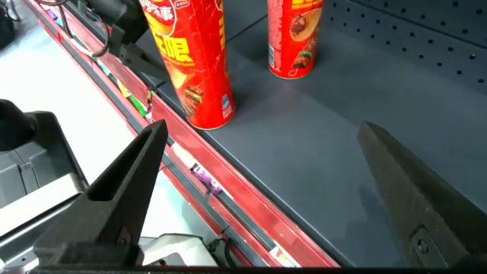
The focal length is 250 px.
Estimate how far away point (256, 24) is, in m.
0.44
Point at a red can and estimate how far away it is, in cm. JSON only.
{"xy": [294, 14], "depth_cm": 27.5}
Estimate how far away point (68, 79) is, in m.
1.79
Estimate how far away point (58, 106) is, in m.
1.68
